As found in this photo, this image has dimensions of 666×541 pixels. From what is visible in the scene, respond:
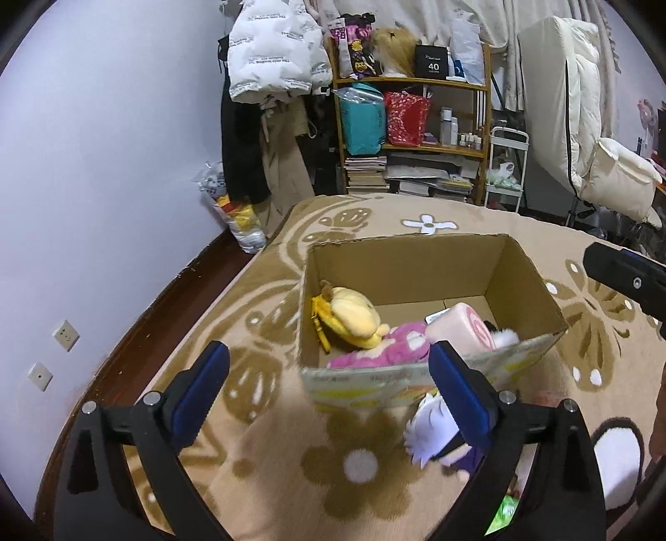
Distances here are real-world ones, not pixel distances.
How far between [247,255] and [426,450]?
4.251 feet

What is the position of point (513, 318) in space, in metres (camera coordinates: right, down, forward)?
(0.223, 0.056, 0.250)

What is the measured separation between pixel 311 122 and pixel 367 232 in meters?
0.899

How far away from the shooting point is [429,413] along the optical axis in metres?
0.188

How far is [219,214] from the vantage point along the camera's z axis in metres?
1.225

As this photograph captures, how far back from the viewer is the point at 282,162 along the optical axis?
107.1 centimetres

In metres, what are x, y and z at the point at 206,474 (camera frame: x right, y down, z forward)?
(-0.132, 0.217, 0.187)

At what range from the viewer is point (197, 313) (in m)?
1.026

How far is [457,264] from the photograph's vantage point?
0.287 m

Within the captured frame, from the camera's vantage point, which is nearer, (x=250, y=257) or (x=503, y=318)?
(x=503, y=318)

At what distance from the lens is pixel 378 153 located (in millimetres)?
1087

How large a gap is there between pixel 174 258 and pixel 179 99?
733 mm

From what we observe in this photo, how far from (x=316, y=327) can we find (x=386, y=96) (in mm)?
1078

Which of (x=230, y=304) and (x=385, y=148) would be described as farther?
(x=385, y=148)

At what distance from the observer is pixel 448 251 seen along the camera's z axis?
274 millimetres

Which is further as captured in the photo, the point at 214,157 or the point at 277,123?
the point at 214,157

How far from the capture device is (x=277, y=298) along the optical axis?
0.383 meters

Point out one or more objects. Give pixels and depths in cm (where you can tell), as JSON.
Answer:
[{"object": "pink fuzzy plush", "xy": [387, 348], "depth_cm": 23.2}, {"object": "white chair", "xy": [604, 183]}, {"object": "open cardboard box", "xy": [520, 275], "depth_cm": 23.5}, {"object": "yellow plush", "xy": [354, 318], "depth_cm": 21.5}, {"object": "pink swirl-roll plush", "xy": [462, 333], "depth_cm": 21.5}]
